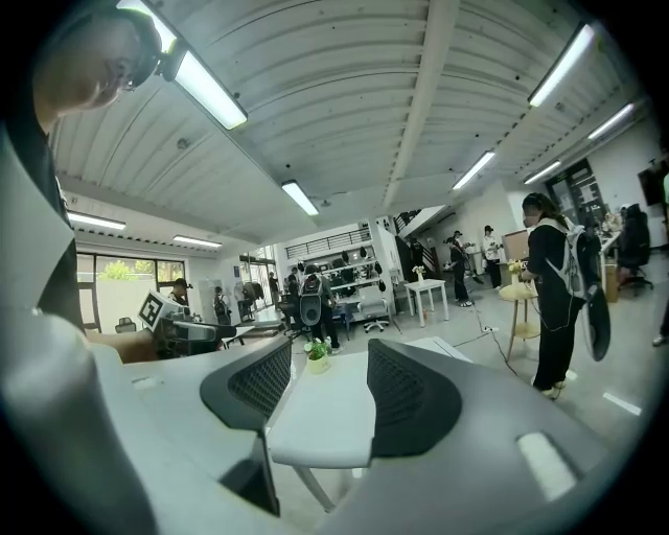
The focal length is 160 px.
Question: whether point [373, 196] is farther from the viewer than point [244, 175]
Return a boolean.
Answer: True

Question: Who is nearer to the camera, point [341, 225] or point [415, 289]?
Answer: Point [415, 289]

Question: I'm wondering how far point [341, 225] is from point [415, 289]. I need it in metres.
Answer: 2.44 m

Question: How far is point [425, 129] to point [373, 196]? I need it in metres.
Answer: 1.97 m

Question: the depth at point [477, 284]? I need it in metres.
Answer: 3.52 m

